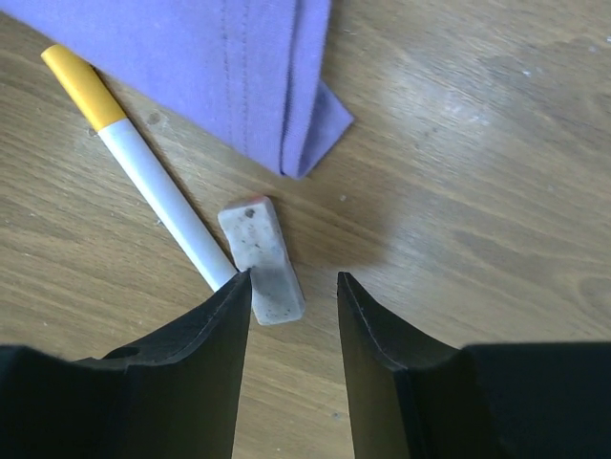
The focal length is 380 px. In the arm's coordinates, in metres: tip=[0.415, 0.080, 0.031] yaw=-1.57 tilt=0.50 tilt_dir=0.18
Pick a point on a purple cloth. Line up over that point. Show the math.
Purple cloth: at (232, 64)
Spot straight below the gripper: (295, 272)
Offset right in the image ≈ -0.016 m
Offset up in the image ≈ 0.079 m
Image right, in the arm's axes = (cos(yaw), sin(yaw)) = (cos(-1.57), sin(-1.57)) = (0.001, -1.000)
Image up, in the arm's axes = (-sin(yaw), cos(yaw)) = (1.000, 0.001)
Move = offset right · image right + offset up · image up = -0.016 · (0.001, -1.000) + 0.079 · (1.000, 0.001) = (0.079, 0.016) m
Goal = tip + move = (0.415, 0.080) + (0.079, 0.016) = (0.494, 0.096) m
Length of the move = √(0.079² + 0.016²) = 0.081 m
Already lined up (within 0.02 m)? 0.081 ≥ 0.02, so no
